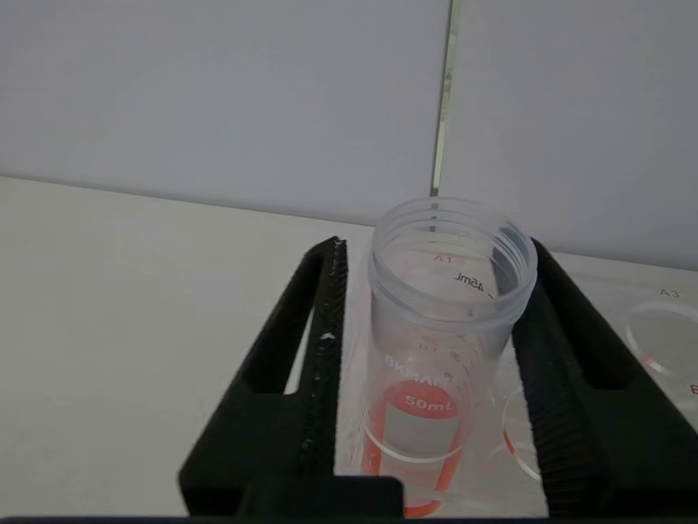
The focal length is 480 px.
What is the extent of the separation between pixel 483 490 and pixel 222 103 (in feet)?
0.73

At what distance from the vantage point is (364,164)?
26.2cm

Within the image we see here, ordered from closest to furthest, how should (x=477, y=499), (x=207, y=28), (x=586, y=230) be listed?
(x=477, y=499)
(x=207, y=28)
(x=586, y=230)

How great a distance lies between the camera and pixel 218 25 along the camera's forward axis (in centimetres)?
22.8

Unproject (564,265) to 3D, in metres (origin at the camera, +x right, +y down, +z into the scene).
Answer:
(0.120, 0.002, 0.255)

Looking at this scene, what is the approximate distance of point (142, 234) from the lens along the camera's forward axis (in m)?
0.29

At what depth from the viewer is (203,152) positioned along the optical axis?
284 mm

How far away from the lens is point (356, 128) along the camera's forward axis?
24.8 centimetres

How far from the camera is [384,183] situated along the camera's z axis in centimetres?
26.7

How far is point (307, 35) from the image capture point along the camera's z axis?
0.22 m

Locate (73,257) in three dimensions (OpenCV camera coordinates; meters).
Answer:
(-0.151, -0.002, 0.273)

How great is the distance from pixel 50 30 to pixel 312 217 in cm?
16.3

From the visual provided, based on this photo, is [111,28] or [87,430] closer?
[87,430]

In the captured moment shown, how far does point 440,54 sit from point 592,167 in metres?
0.10

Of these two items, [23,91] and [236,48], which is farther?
[23,91]

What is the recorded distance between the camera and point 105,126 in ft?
0.94

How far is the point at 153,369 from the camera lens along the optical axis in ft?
0.71

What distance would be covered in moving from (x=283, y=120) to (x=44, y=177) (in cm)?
18.7

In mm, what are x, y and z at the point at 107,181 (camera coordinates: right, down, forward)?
(-156, -52, 320)

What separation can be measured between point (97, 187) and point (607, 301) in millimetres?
320

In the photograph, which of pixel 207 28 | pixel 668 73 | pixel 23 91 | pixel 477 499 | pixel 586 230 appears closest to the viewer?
pixel 477 499

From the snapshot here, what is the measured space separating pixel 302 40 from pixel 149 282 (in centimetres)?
14.5

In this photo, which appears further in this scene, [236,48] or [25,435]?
[236,48]
